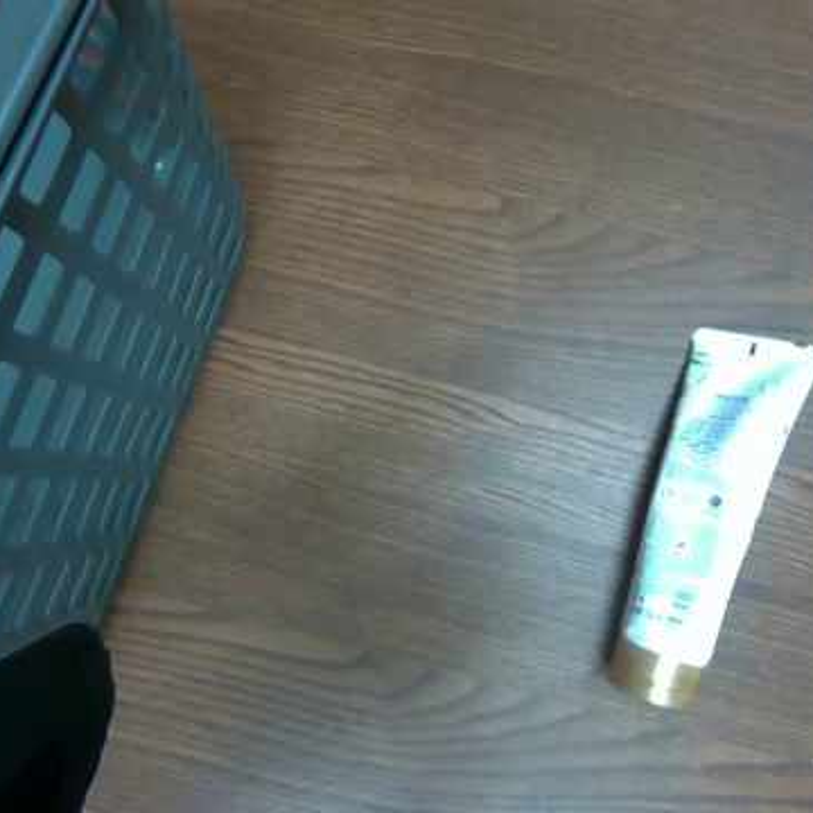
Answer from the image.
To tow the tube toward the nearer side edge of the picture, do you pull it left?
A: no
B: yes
A

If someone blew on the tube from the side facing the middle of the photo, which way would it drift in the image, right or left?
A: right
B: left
A

